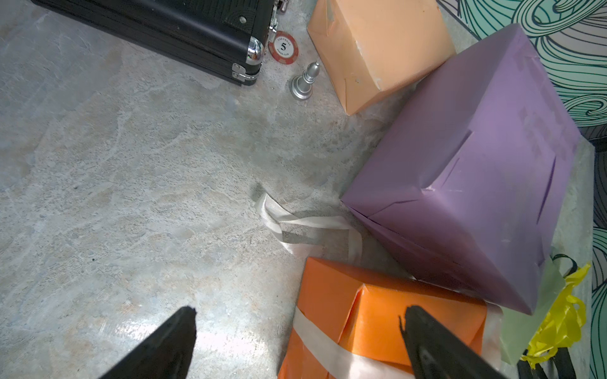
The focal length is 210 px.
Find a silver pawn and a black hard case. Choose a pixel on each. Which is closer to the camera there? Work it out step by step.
Silver pawn: pixel (302, 82), depth ≈ 24.9 cm
Black hard case: pixel (197, 32), depth ≈ 18.3 cm
Comparison: 18.3 < 24.9
Closer: black hard case
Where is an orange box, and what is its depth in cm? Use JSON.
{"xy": [352, 300], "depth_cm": 17.0}
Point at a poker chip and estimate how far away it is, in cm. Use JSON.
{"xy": [283, 48], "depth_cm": 27.0}
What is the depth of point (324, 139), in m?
0.28
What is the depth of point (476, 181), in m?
0.18
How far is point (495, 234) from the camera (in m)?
0.18
